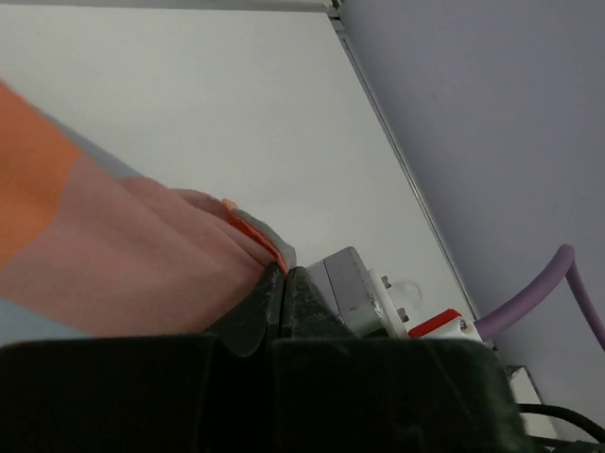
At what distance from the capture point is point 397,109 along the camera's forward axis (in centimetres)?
68.0

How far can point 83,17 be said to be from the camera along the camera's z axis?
1.399 feet

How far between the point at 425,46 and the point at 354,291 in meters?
0.599

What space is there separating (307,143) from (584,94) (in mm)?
361

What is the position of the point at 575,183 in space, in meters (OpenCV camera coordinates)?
(0.367, -0.066, 0.497)

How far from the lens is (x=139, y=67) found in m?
0.442

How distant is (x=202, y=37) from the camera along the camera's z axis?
50.1 centimetres

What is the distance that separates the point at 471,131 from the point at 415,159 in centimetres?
11.5

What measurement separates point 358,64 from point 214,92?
0.315 meters

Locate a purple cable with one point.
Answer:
(539, 293)

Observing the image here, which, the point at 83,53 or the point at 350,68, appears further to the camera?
the point at 350,68

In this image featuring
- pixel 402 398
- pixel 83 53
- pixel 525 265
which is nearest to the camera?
pixel 402 398

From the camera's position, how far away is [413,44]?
0.620 metres

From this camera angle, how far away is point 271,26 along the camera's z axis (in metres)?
0.570

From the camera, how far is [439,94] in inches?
24.04

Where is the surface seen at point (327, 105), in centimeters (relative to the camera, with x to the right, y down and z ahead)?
(3.5, -20.0, 58.3)

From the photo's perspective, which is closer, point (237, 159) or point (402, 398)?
point (402, 398)

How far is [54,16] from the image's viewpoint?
41.0 cm
